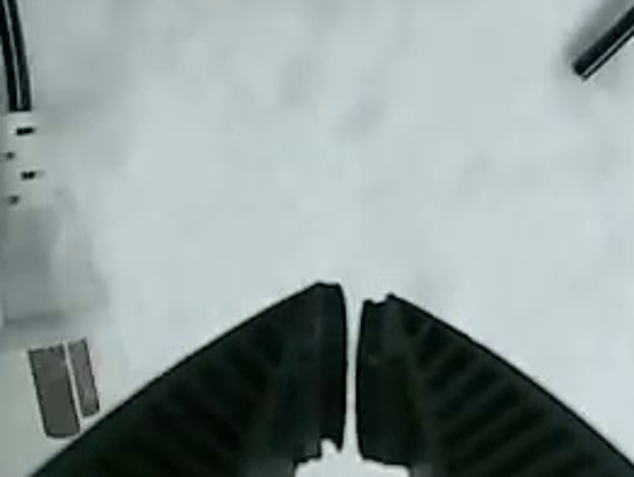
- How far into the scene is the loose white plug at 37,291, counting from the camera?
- Roughly 19 centimeters
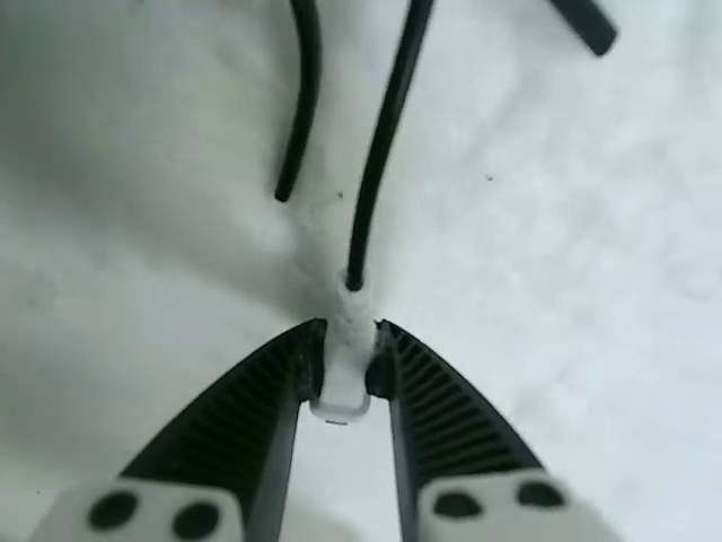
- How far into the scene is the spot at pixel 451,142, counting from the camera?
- Roughly 10 centimeters
